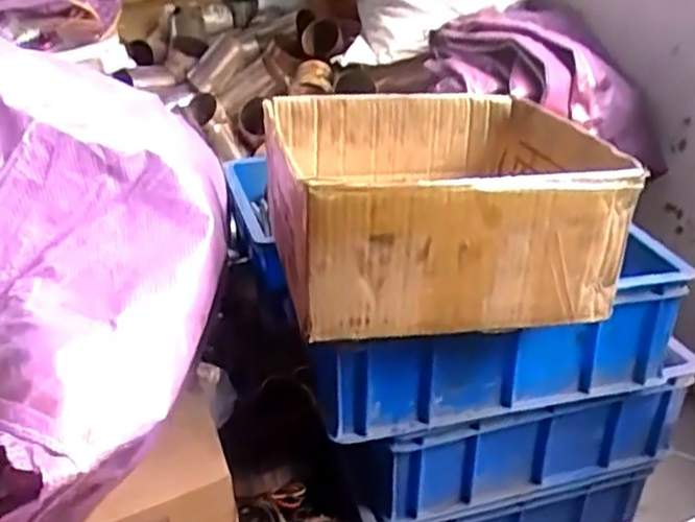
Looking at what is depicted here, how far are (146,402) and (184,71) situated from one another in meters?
1.243

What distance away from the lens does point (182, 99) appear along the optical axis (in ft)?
5.125

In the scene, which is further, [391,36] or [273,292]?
[391,36]

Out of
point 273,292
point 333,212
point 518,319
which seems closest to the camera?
point 333,212

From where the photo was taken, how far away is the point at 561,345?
2.450 feet

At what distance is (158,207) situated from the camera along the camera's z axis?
65.7 centimetres

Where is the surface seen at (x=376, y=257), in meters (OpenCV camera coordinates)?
(0.023, -0.003, 0.580)

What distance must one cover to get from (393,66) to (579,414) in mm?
820

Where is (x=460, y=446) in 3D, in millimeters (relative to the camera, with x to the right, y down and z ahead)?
(124, 202, 791)

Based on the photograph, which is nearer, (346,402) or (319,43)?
(346,402)

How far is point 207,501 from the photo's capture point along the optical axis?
2.505ft

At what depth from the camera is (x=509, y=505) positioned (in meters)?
0.870

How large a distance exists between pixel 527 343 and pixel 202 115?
1.076 m

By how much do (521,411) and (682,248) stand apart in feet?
2.173

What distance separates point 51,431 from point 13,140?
0.324 metres

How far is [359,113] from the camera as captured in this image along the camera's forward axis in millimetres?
808

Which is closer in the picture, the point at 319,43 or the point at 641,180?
the point at 641,180

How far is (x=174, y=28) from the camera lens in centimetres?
156.4

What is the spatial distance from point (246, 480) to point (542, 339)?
0.361 m

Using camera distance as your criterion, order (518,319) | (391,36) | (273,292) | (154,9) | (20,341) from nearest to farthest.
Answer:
1. (20,341)
2. (518,319)
3. (273,292)
4. (391,36)
5. (154,9)

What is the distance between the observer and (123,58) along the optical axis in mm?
1444

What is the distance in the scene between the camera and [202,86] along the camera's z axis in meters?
1.526

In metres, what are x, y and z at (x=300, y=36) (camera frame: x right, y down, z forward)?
(-0.100, -0.475, 1.531)
